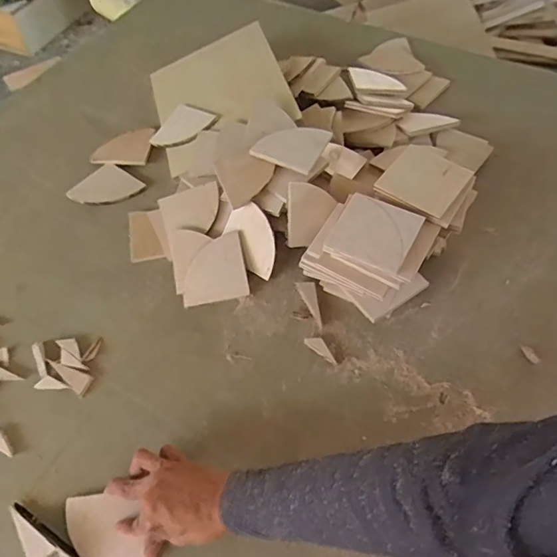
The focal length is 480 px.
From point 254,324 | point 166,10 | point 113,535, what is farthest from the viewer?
point 166,10

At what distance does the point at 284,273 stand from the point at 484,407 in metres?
0.329

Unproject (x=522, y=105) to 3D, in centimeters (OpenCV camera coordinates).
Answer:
(45.8, -32.4, 89.5)

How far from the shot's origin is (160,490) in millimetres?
504

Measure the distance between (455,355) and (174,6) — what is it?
103.1 centimetres

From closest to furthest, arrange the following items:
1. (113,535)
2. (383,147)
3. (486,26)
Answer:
(113,535) → (383,147) → (486,26)

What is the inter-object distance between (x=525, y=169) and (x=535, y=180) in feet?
0.090

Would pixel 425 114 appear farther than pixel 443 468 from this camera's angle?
Yes

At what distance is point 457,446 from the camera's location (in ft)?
1.150

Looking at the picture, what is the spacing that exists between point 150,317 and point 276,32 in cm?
74.8

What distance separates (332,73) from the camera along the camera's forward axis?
2.977ft

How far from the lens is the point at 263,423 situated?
0.611 metres

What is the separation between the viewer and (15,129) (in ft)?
3.011

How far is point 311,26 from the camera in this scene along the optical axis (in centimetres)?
101.5

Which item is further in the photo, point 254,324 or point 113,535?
point 254,324

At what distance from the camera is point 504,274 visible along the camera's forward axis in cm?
72.2

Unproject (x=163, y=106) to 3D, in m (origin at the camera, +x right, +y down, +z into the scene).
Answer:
(-0.224, -0.336, 0.933)

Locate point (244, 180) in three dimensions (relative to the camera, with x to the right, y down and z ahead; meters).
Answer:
(-0.051, -0.149, 0.725)

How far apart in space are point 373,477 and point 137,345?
16.24 inches

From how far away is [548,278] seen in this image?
711 millimetres

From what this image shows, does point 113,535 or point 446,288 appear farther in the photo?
point 446,288

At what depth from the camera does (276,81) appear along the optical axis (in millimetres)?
858

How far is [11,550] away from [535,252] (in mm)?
800
